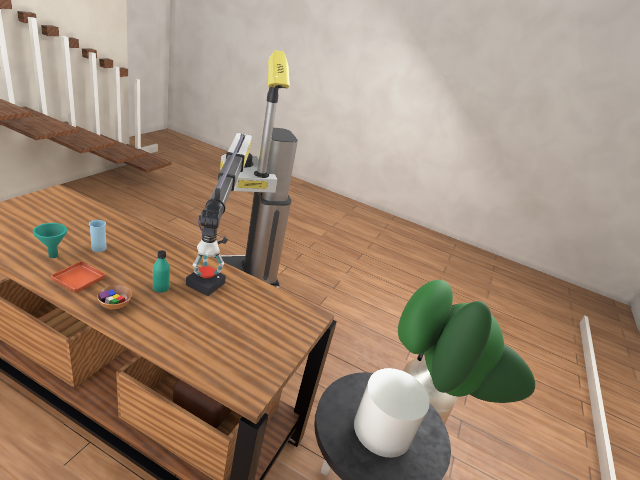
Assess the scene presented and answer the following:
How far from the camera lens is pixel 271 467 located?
2008 mm

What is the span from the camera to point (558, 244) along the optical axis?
14.384 feet

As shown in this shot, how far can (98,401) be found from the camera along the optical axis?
1.989m

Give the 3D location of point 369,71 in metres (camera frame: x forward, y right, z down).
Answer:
(4.532, 0.527, -1.793)

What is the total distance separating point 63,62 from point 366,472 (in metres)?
3.819

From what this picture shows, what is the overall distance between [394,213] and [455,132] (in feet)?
3.752

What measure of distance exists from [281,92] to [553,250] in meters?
3.491

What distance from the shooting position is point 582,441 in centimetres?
268.2

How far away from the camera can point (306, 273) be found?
3.647m

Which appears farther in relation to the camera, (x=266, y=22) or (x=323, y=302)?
(x=266, y=22)

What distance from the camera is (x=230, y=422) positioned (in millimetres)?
2014

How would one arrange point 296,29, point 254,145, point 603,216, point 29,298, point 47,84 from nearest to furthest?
1. point 29,298
2. point 47,84
3. point 603,216
4. point 296,29
5. point 254,145

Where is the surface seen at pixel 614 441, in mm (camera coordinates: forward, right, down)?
(2736, 1892, 1294)

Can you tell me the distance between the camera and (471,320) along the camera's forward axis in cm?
130.8

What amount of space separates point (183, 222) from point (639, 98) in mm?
4154

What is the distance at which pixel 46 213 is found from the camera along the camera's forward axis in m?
2.085

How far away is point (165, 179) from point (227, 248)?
145.1 centimetres

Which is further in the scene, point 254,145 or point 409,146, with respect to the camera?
point 254,145

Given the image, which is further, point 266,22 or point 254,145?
point 254,145

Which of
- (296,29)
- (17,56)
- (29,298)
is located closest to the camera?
(29,298)

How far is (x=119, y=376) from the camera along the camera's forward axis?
1.797m

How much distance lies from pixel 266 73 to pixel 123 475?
171.41 inches

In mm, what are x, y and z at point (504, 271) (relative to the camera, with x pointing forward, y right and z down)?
(4400, 1906, 325)
